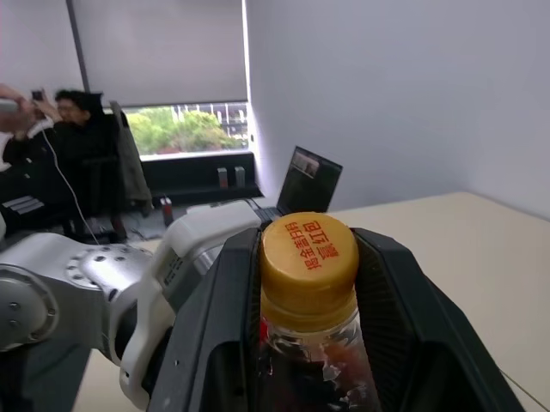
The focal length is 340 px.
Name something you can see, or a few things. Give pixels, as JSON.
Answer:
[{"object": "window", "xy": [185, 129]}]

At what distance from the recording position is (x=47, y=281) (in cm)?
20.6

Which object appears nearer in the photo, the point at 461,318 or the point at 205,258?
the point at 461,318

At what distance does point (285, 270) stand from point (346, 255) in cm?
1.7

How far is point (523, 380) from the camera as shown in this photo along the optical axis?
0.996 feet

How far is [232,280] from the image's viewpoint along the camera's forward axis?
71 millimetres

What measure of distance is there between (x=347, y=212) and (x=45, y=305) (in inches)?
23.89

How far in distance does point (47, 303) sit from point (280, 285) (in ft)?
0.637

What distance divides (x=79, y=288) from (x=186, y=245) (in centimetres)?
11.1

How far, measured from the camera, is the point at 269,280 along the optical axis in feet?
0.280

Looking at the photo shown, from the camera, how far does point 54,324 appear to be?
0.213m

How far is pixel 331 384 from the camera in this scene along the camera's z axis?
3.98 inches

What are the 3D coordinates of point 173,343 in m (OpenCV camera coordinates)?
(-0.018, 0.025, 0.062)

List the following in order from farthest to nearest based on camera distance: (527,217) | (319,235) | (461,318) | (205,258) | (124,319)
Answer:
(527,217), (124,319), (205,258), (319,235), (461,318)

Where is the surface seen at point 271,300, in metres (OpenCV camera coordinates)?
(0.000, 0.024, 0.088)

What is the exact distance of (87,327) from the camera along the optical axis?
0.693 ft

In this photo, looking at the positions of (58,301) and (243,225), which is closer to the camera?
(243,225)

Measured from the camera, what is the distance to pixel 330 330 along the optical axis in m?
0.091
